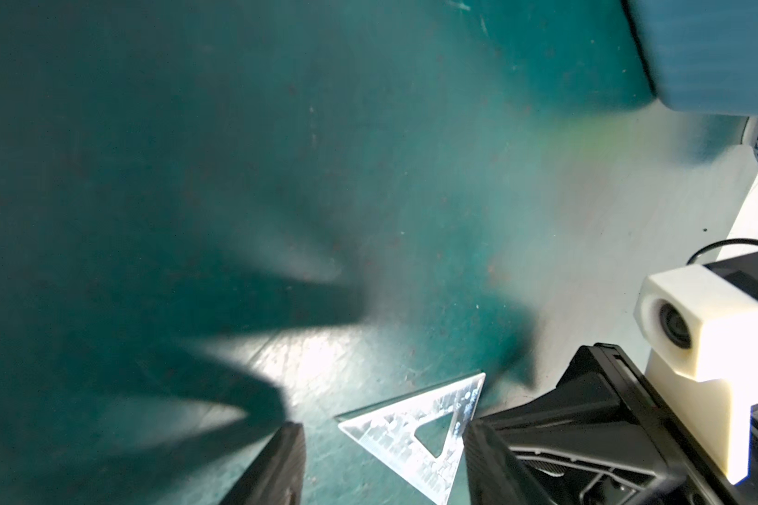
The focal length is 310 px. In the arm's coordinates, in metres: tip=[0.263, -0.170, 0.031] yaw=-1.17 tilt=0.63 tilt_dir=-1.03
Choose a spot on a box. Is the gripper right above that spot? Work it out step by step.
Box: at (714, 57)
Spot straight below the gripper: (350, 395)
Offset right in the picture ≈ 0.164 m
Offset up in the picture ≈ 0.111 m
Picture right, in the arm's axes = (cos(yaw), sin(yaw)) = (cos(-1.17), sin(-1.17)) = (0.390, -0.921)
Picture up, in the arm's axes = (-sin(yaw), cos(yaw)) = (0.921, 0.390)
Move = offset right × picture right + offset up × picture up = 0.164 × (0.390, -0.921) + 0.111 × (0.921, 0.390) = (0.166, -0.108) m
New position = tip + move = (0.263, -0.170) + (0.166, -0.108) = (0.429, -0.278) m
Length of the move = √(0.166² + (-0.108)²) = 0.198 m
Lined up (within 0.02 m)? 0.198 ≥ 0.02, so no
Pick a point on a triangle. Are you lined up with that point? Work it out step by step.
Triangle: at (423, 439)
Spot straight below the gripper: (350, 395)
Offset right in the picture ≈ 0.038 m
Offset up in the picture ≈ -0.048 m
Picture right, in the arm's axes = (cos(yaw), sin(yaw)) = (cos(-1.17), sin(-1.17)) = (0.390, -0.921)
Picture up, in the arm's axes = (-sin(yaw), cos(yaw)) = (0.921, 0.390)
Move = offset right × picture right + offset up × picture up = 0.038 × (0.390, -0.921) + (-0.048) × (0.921, 0.390) = (-0.029, -0.054) m
New position = tip + move = (0.263, -0.170) + (-0.029, -0.054) = (0.234, -0.224) m
Length of the move = √((-0.029)² + (-0.054)²) = 0.061 m
Lined up (within 0.02 m)? 0.061 ≥ 0.02, so no
